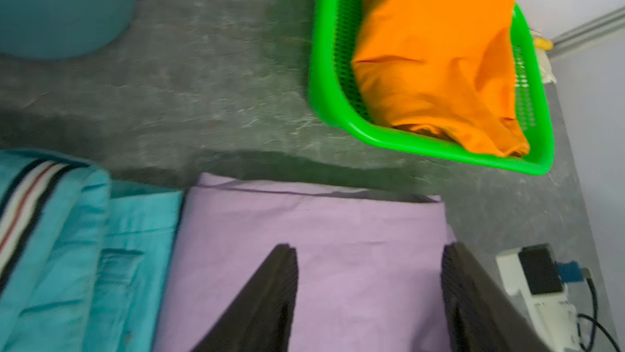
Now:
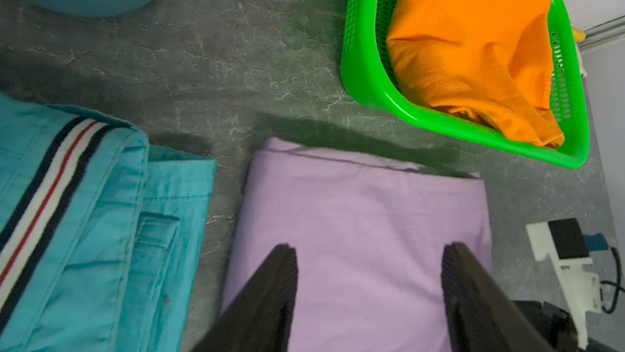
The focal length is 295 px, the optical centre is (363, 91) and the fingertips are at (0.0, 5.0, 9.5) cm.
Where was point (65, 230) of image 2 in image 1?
[22, 274]
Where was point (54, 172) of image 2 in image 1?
[9, 217]
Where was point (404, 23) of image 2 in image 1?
[369, 46]
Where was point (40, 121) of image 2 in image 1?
out of view
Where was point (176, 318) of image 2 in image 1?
out of view
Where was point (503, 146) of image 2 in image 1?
[466, 159]
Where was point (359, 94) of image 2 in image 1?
[324, 117]
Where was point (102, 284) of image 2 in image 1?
[61, 325]
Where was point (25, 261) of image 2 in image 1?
out of view
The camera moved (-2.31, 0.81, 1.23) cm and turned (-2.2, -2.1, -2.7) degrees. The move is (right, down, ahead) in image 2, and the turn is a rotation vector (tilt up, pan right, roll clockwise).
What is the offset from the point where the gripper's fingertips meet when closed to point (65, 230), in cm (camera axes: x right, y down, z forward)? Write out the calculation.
Match in image 1: (22, 274)
Lens distortion: small
Corrected for the turn = (22, 274) rotated by (2.2, 2.1, 2.7) degrees = (46, 237)
Disparity in x = 46 − 65 = -19 px
Pixels from centre = 46 − 363 = -317 px
Depth = (focal length × move right − pixels from centre × move ahead) ÷ disparity = (295 × (-2.31) − (-317) × 1.23) ÷ (-19) = (-681.45 − (-389.91)) ÷ (-19) = -291.54 ÷ (-19) = 15.3 cm
Right of the camera ≈ -15.5 cm
Down from the camera ≈ 6.8 cm
From the fingertips = (right, down, depth) − fingertips = (-15.5, 6.8, 15.3) − (0.0, 5.0, 9.5) = (-15.5, 1.8, 5.8) cm
Between the fingers? no
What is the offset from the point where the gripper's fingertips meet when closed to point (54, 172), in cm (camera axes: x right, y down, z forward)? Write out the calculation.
Match in image 1: (9, 217)
Lens distortion: small
Corrected for the turn = (9, 217) rotated by (2.2, 2.1, 2.7) degrees = (34, 183)
Disparity in x = 34 − 54 = -20 px
Pixels from centre = 34 − 363 = -329 px
Depth = (focal length × move right − pixels from centre × move ahead) ÷ disparity = (295 × (-2.31) − (-329) × 1.23) ÷ (-20) = (-681.45 − (-404.67)) ÷ (-20) = -276.78 ÷ (-20) = 13.8 cm
Right of the camera ≈ -14.6 cm
Down from the camera ≈ 3.6 cm
From the fingertips = (right, down, depth) − fingertips = (-14.6, 3.6, 13.8) − (0.0, 5.0, 9.5) = (-14.6, -1.4, 4.3) cm
Between the fingers? no
